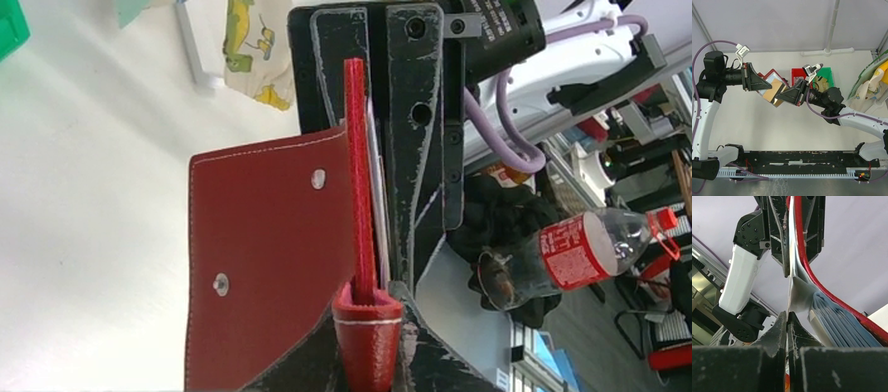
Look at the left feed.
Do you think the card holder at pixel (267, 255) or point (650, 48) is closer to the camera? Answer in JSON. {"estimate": "card holder at pixel (267, 255)"}
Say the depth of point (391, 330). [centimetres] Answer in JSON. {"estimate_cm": 9.7}
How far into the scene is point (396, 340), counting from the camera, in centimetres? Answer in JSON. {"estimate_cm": 9.5}
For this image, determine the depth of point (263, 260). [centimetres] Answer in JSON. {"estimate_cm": 18.5}
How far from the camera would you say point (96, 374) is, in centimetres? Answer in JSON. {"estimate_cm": 46.0}
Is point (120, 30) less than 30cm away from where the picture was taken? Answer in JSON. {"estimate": false}
